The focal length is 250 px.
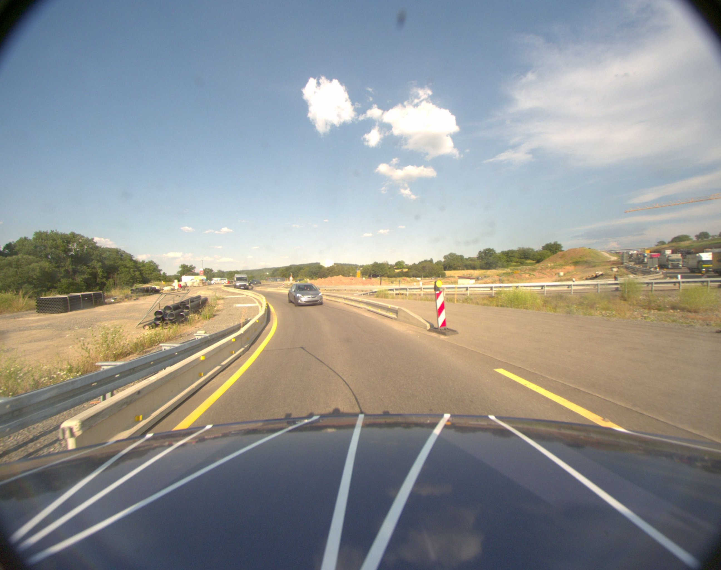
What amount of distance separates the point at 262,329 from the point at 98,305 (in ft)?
68.8

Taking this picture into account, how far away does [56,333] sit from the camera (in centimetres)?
1120

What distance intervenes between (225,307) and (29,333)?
26.4 feet

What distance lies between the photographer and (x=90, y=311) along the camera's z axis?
58.1 ft

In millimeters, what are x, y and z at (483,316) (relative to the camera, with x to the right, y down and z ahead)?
(4807, 1118, 9984)

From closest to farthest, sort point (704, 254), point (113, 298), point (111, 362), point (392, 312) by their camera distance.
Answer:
1. point (111, 362)
2. point (392, 312)
3. point (113, 298)
4. point (704, 254)

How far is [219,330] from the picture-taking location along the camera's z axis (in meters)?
9.72

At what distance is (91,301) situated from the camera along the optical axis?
776 inches

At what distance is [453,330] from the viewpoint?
7.87 m

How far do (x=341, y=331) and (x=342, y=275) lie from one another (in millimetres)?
70040

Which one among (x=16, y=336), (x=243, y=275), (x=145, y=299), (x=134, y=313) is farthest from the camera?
(x=243, y=275)

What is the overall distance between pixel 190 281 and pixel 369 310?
73.8 m

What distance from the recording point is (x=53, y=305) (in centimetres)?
1643

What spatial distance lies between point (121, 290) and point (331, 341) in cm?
3751

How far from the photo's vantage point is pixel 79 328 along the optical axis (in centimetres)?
1199

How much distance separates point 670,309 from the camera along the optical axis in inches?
571

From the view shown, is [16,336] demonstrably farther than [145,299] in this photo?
No

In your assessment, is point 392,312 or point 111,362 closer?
point 111,362

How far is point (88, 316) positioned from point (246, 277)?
91.2 ft

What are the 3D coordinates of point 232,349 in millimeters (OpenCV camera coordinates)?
(-2864, 1376, 5628)

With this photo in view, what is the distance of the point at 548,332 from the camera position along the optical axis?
23.0ft

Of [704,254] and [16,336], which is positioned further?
[704,254]

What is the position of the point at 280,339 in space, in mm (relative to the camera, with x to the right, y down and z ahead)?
(-2568, 1625, 7990)
